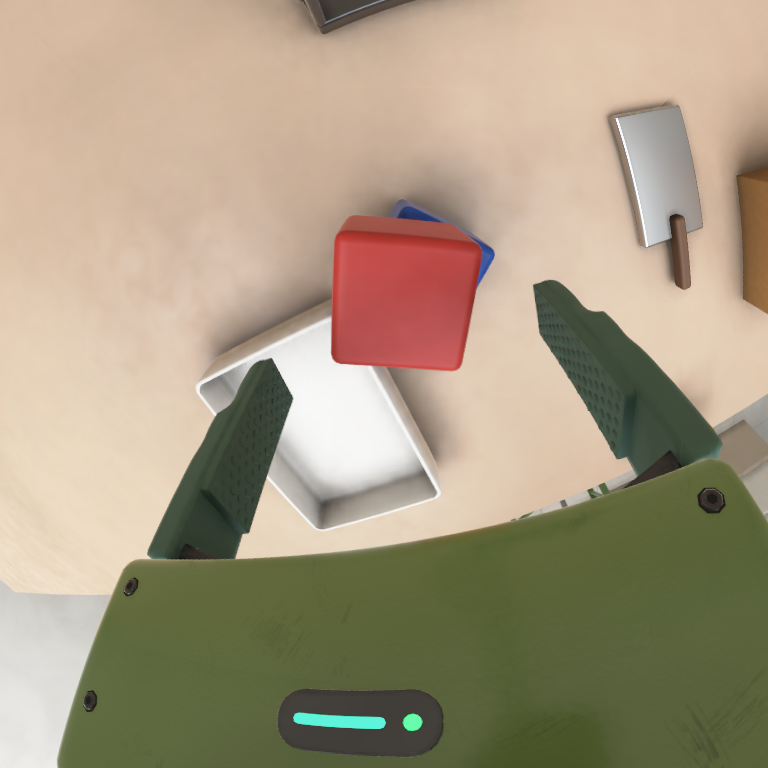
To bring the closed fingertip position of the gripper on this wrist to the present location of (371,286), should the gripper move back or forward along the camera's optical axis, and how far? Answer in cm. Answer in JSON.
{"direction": "back", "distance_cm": 2.2}

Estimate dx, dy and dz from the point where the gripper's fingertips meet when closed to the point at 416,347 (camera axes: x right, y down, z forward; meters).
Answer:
(0.004, 0.002, -0.009)

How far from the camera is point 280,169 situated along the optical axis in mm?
185

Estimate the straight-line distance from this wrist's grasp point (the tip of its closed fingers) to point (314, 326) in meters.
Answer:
0.073

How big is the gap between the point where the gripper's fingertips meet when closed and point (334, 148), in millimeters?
125

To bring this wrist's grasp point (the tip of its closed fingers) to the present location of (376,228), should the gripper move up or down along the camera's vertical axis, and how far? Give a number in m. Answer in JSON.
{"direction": "up", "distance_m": 0.038}

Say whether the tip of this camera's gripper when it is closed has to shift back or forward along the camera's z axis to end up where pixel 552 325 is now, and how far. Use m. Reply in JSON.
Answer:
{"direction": "back", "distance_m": 0.029}

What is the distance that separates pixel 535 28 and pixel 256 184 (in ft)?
0.622

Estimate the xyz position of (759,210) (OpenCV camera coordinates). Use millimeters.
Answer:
(276, -127, 160)

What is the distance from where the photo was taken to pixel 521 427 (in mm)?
285

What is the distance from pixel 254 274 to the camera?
0.716ft

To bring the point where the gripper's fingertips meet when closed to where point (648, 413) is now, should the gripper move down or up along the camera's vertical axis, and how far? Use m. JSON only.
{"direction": "down", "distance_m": 0.021}

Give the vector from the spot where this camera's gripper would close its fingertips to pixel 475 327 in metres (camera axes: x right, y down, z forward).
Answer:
(0.051, -0.021, 0.095)

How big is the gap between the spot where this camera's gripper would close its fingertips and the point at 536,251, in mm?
128

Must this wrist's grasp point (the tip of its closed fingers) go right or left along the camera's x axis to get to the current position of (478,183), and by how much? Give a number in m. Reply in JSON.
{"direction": "right", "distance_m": 0.046}

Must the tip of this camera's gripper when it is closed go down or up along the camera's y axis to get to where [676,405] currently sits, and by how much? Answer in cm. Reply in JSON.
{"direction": "down", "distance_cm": 2.0}

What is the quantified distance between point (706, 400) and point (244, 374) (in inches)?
16.18

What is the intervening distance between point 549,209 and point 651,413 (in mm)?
178

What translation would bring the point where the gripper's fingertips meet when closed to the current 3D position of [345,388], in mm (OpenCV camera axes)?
(-34, 18, 113)

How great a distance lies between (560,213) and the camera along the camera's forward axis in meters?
0.199
